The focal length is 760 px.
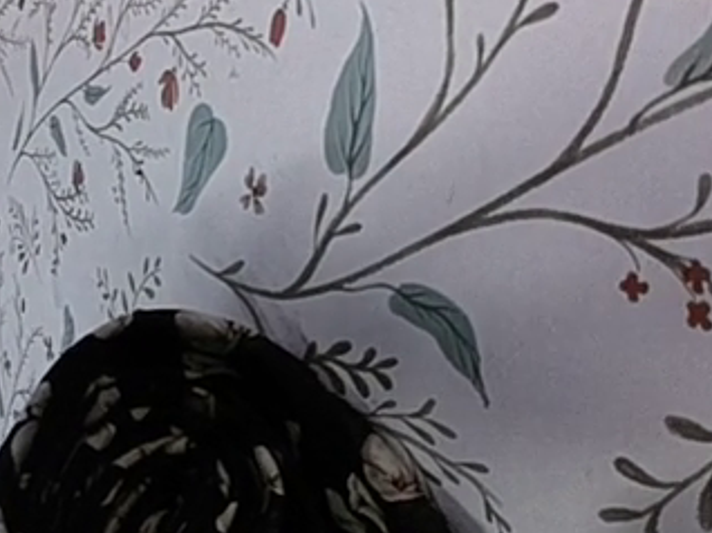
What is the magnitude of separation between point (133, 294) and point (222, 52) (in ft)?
0.289

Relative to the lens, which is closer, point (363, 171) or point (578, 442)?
point (578, 442)

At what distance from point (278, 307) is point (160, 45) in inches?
3.41

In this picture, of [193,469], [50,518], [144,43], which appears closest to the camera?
[50,518]

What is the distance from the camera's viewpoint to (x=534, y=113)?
0.372 feet

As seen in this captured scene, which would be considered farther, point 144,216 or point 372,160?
point 144,216

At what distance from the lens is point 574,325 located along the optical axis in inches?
4.39

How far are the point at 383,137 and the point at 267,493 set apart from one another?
0.075 meters

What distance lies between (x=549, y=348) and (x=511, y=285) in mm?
12

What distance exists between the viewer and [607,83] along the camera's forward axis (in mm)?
103

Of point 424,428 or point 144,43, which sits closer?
point 424,428

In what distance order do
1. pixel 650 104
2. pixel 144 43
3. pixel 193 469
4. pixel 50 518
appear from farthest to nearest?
pixel 144 43 > pixel 193 469 > pixel 50 518 > pixel 650 104

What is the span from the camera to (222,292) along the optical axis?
0.616ft

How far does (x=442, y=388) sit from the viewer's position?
13.3 centimetres

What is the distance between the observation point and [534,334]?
117 millimetres

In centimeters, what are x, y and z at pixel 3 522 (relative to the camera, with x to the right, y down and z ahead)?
(-6.4, 4.6, 12.3)

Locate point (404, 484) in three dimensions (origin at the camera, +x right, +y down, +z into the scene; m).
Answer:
(0.009, 0.040, 0.135)

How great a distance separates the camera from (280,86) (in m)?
0.161

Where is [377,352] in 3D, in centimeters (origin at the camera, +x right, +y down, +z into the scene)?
(0.4, 1.6, 14.6)

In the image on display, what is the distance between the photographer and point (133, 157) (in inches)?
8.72

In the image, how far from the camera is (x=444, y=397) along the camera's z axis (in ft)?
0.438

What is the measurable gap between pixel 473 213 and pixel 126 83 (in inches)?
5.45

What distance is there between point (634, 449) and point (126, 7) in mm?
190
